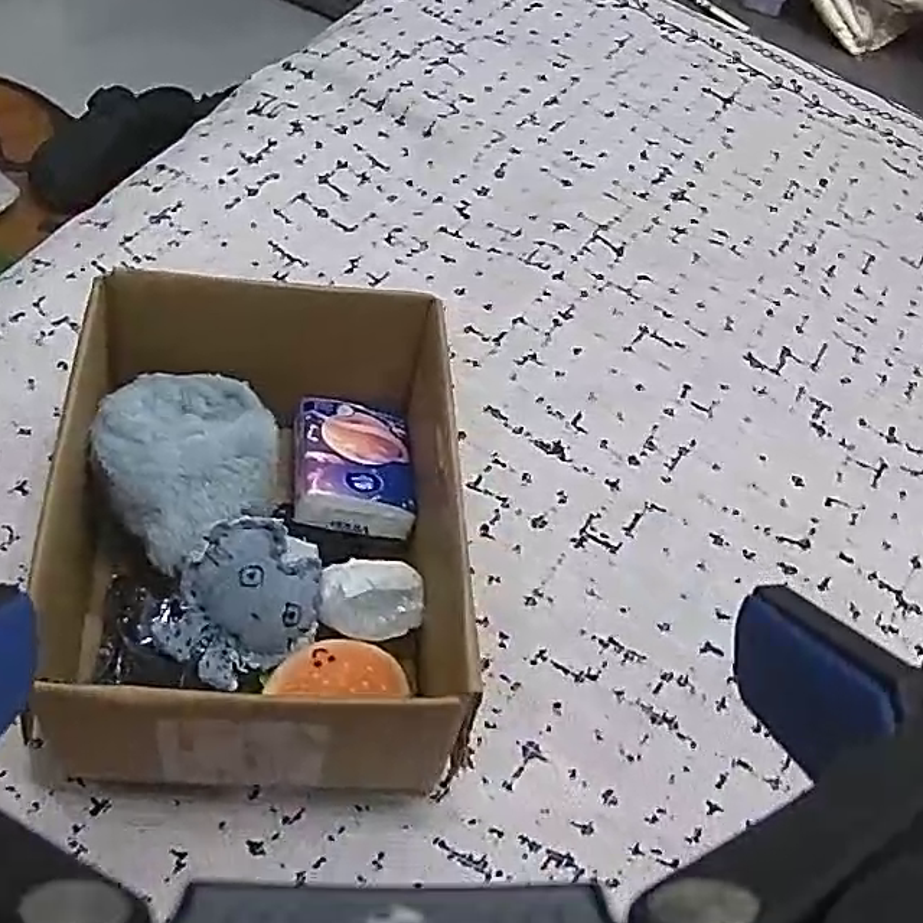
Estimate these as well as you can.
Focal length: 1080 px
With the gripper opened to 200 millimeters, will the pale blue plush at (180,447) fit between the fingers?
1: Yes
2: No
-> 1
how far away is the cardboard box from the camera in this shot
1: 264 millimeters
2: 491 millimeters
3: 142 millimeters
4: 76 millimeters
-> 2
how far apart the patterned blanket at (765,330) and the cardboard box at (348,343)
1: 278 millimeters
2: 543 millimeters
-> 1
